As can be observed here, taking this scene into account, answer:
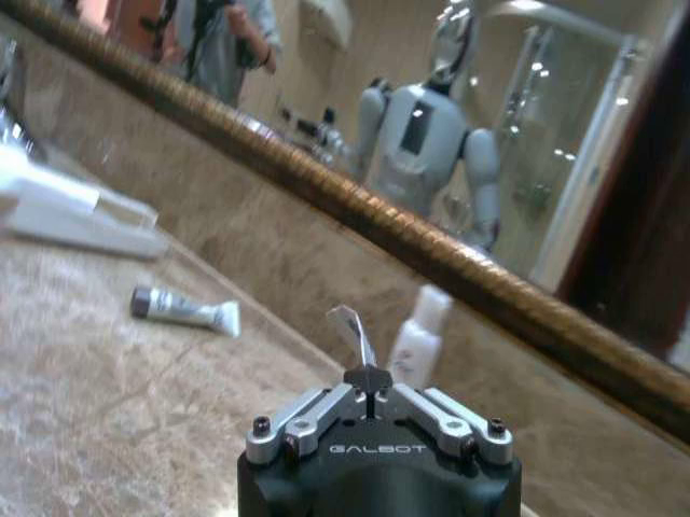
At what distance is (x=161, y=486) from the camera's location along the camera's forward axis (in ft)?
0.735

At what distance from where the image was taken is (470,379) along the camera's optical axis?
0.404m

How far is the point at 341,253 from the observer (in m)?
0.457

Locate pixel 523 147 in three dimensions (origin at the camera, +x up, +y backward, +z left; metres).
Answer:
(0.533, -2.088, -1.064)

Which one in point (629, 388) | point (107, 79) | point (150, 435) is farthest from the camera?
point (107, 79)

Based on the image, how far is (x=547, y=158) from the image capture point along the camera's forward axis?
2.040 meters

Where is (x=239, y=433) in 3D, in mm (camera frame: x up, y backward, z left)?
(-104, -288, 87)

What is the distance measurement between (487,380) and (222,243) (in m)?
0.381

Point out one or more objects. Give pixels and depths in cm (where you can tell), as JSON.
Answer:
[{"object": "thin whitish packet", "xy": [350, 329]}, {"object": "white-and-blue tube", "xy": [194, 312], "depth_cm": 38.4}, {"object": "small clear bottle", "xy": [421, 340]}]

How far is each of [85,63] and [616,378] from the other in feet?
2.799

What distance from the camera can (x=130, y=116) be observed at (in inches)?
22.60

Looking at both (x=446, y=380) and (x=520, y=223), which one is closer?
(x=446, y=380)

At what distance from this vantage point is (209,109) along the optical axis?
516 millimetres

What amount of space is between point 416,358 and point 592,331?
0.647 feet

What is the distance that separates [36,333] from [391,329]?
13.41 inches

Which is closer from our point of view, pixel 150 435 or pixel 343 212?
pixel 150 435

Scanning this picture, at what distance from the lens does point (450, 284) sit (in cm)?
41.3

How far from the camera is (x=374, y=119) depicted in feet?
3.968
